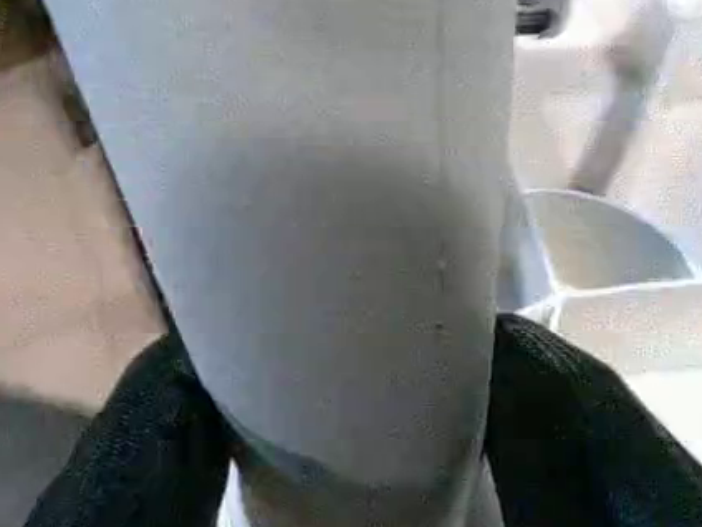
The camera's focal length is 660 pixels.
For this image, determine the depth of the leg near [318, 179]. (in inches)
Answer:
2.2 inches
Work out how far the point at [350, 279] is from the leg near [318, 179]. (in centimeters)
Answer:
1.1 centimeters
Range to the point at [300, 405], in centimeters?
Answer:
7.3 centimeters
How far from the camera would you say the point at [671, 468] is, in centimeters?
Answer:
6.9 centimeters
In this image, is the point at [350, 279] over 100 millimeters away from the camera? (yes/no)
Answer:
No
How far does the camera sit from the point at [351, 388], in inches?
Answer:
2.8 inches
